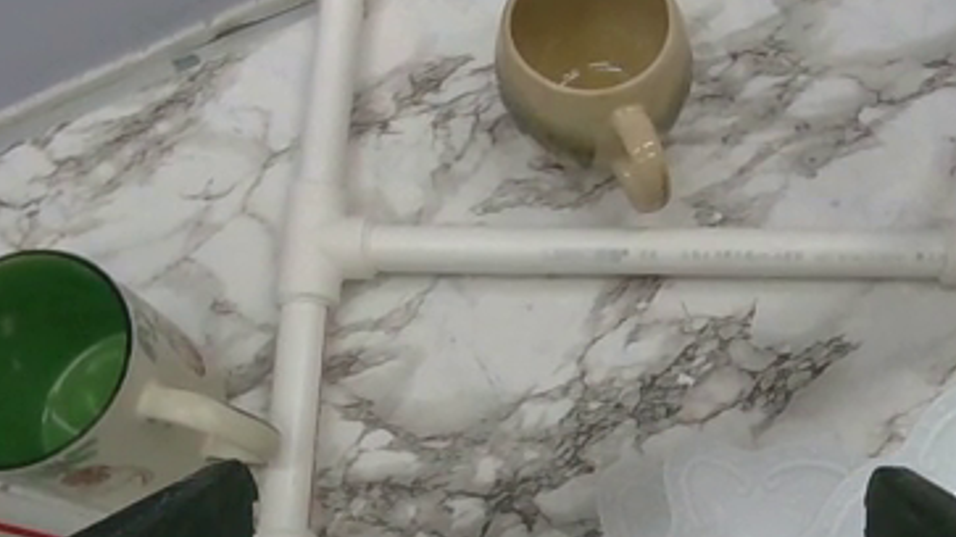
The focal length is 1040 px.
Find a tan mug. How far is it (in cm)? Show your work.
Location: (591, 43)
Edges: (497, 57), (685, 93)
Size in pixels = sqrt((685 - 497)^2 + (93 - 57)^2) = 191 px
Actual size ≈ 9.6 cm
Distance = focal length * actual size / size in pixels = 1040 * 9.6 / 191 = 52.3 cm
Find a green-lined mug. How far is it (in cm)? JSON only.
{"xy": [48, 383], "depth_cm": 50.5}
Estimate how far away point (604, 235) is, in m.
0.540
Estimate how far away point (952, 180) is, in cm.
56.9
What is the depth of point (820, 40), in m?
0.601
